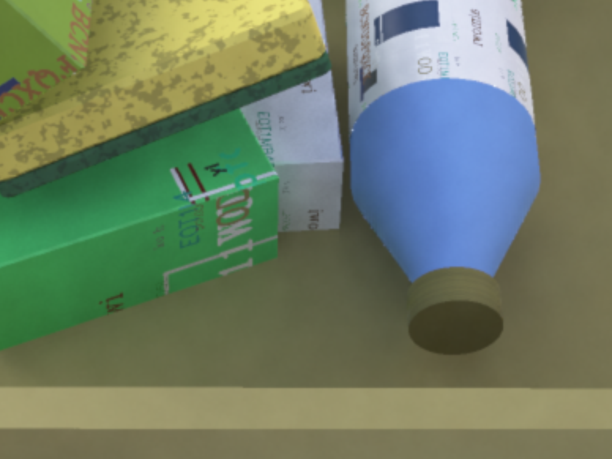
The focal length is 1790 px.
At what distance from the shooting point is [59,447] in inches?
19.53

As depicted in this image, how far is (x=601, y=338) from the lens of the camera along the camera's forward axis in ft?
1.96

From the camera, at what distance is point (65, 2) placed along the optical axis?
0.52m

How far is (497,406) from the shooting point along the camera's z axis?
0.50 meters

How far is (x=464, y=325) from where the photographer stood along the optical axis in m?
0.56

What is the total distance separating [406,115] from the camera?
0.58m

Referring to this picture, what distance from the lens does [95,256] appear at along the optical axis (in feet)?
1.88

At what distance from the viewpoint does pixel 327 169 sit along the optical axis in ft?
1.96
